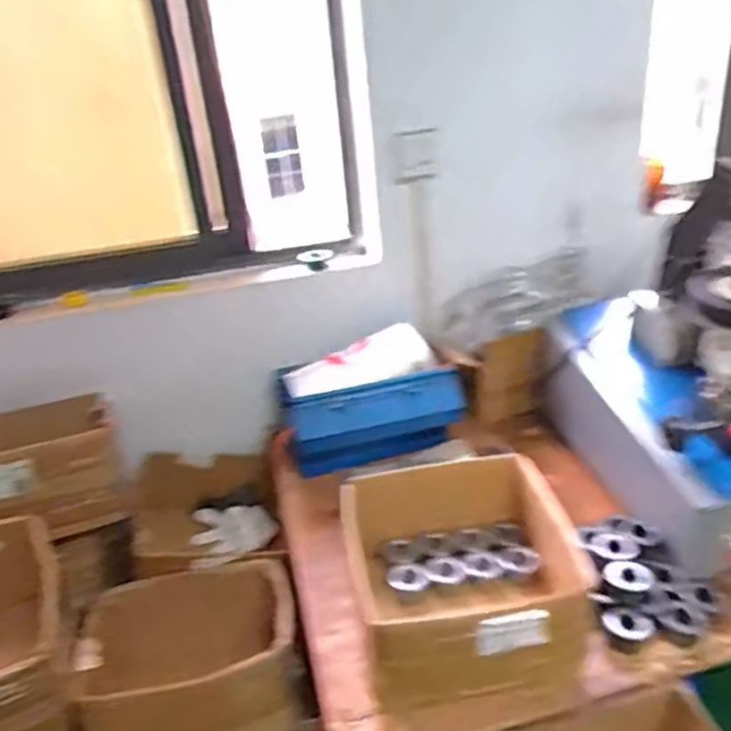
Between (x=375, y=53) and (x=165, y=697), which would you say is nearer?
(x=165, y=697)

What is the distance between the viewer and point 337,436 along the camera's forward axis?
1.402 m

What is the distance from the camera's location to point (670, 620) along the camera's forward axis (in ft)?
3.477

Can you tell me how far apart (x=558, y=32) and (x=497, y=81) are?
187 millimetres

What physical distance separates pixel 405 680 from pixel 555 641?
211mm

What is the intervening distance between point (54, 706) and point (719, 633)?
3.063 feet

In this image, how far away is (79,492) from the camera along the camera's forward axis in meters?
1.222

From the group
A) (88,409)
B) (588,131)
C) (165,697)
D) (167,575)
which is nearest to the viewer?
(165,697)

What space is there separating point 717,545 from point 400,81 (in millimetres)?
1028

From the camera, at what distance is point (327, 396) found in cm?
139.7

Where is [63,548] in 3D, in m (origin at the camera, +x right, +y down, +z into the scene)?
(-0.544, 0.329, 1.278)

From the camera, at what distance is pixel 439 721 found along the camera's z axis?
0.993 metres

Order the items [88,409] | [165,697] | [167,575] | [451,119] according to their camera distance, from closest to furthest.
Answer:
[165,697] → [167,575] → [88,409] → [451,119]

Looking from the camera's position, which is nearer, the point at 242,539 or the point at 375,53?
the point at 375,53

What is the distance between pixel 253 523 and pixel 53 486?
475 mm

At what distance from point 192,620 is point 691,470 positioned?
91.3 centimetres

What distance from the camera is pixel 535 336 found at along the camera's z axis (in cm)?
154.8

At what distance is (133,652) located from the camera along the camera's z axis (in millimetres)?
1256

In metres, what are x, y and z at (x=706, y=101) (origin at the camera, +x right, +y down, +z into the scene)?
(0.980, -0.759, 1.950)

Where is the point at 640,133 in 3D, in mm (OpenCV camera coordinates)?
(766, -647, 1900)

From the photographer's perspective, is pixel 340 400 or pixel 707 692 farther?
pixel 707 692

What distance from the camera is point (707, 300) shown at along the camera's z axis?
1.107 m

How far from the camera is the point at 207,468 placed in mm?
1577
